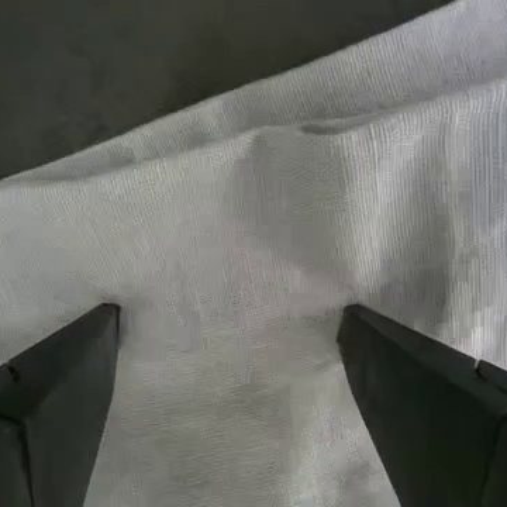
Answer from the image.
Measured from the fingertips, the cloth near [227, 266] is 1.5cm away.
